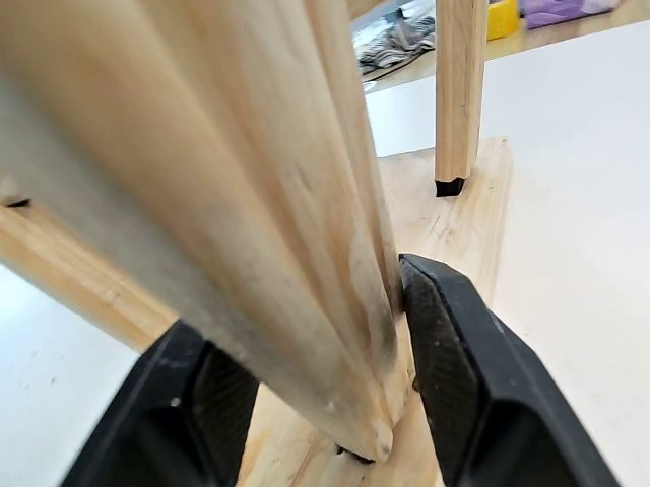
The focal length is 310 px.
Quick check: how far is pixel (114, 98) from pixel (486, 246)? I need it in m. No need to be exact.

Around 0.16m

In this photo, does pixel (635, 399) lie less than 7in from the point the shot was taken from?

Yes

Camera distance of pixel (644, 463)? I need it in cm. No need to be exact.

Around 8cm

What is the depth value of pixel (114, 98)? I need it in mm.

Around 38mm

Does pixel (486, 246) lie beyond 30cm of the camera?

No

